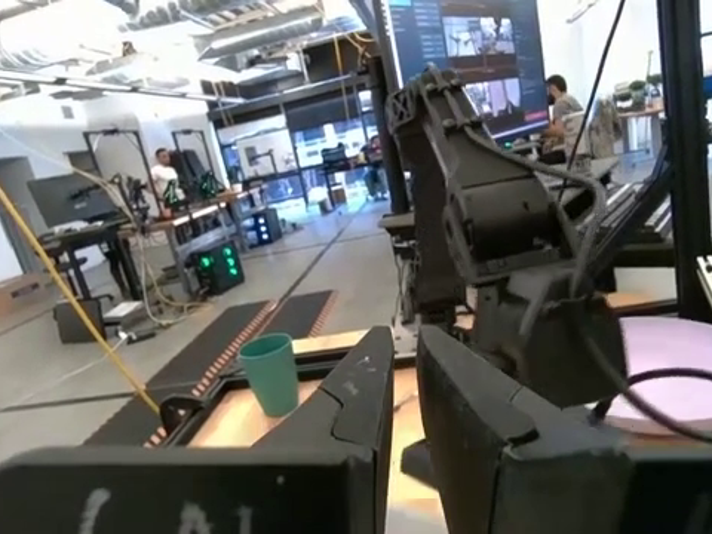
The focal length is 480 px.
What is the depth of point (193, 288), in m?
5.118
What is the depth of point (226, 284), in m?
5.235
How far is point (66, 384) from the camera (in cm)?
351.8
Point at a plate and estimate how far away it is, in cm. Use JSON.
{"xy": [666, 341], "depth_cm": 64.2}
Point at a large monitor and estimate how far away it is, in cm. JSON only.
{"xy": [475, 37], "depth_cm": 127.0}
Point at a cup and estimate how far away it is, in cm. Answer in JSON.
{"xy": [267, 362], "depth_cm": 67.7}
